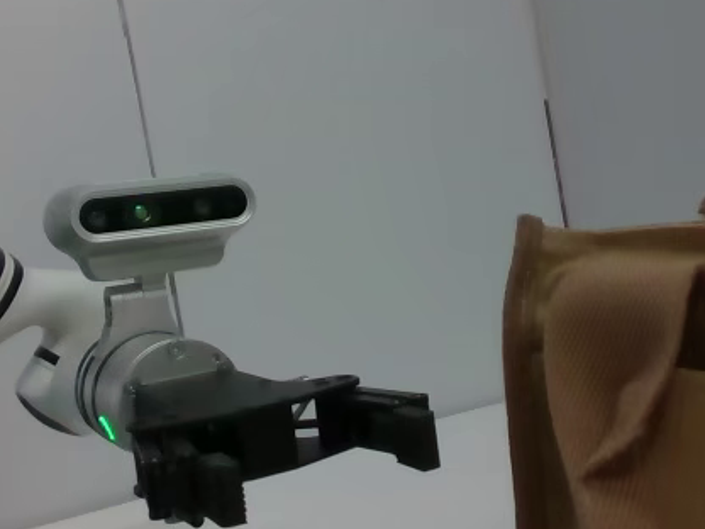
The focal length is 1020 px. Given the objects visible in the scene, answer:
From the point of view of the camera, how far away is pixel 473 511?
2.468 ft

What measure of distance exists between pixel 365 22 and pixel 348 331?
0.287 metres

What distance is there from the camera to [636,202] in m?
0.942

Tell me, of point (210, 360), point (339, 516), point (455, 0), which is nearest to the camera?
point (210, 360)

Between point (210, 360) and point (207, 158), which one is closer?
point (210, 360)

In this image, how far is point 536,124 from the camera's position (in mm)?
1016

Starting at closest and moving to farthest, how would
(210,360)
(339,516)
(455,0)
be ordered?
1. (210,360)
2. (339,516)
3. (455,0)

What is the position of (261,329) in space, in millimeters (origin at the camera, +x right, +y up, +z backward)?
(-82, -59, -928)

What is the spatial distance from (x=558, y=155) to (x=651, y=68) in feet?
0.553

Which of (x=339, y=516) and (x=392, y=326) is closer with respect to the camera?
(x=339, y=516)

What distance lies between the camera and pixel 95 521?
2.805 ft

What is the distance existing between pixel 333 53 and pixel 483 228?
227mm

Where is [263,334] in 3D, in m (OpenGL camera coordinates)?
(-0.080, -0.064, -0.929)

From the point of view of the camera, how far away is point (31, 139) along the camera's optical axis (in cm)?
84.4

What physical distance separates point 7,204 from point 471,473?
1.423 ft

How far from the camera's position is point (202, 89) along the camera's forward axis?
89.2 cm

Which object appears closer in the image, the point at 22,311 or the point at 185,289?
the point at 22,311

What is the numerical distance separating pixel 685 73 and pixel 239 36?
381 mm

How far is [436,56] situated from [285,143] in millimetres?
173

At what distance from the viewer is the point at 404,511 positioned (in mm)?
772

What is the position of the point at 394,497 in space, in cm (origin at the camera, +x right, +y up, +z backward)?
(3.2, -17.9, -79.8)

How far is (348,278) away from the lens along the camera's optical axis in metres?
0.955

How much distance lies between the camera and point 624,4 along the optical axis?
35.00 inches
